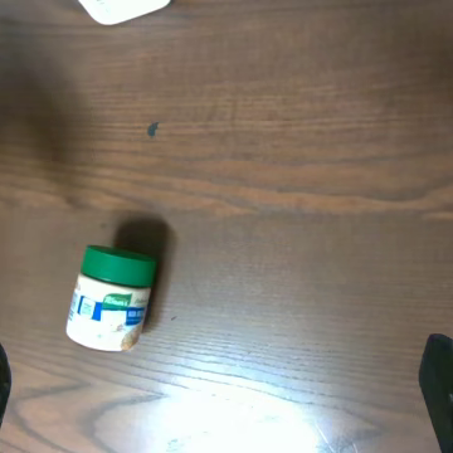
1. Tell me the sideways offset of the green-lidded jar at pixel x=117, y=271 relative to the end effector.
Lining my fingers up with the green-lidded jar at pixel x=117, y=271 takes a sideways move of 0.078 meters left.
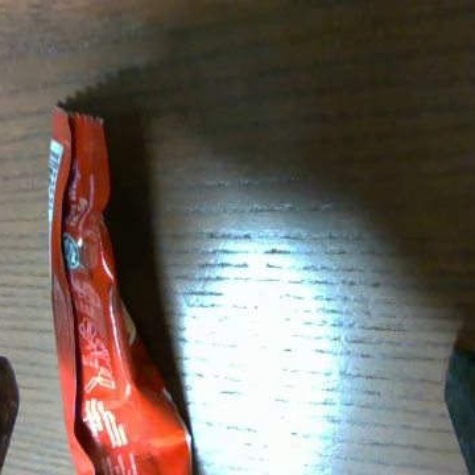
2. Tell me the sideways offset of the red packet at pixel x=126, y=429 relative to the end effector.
Lining my fingers up with the red packet at pixel x=126, y=429 takes a sideways move of 0.025 meters left.
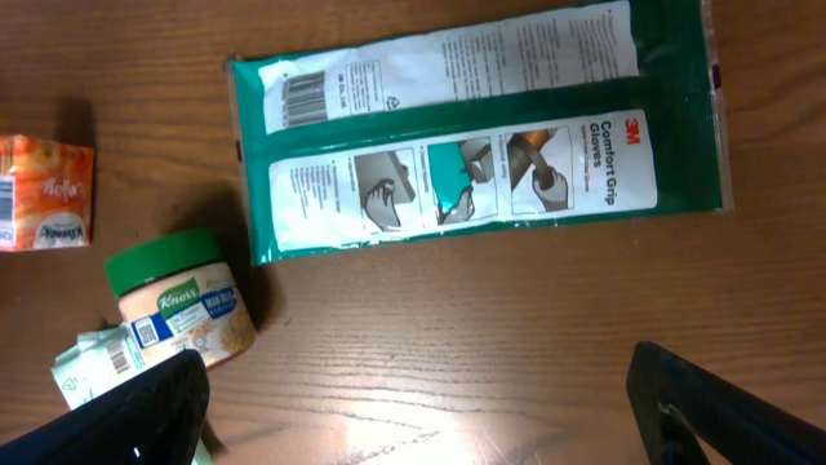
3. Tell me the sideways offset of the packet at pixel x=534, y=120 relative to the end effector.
Lining my fingers up with the packet at pixel x=534, y=120 takes a sideways move of 0.075 meters right.
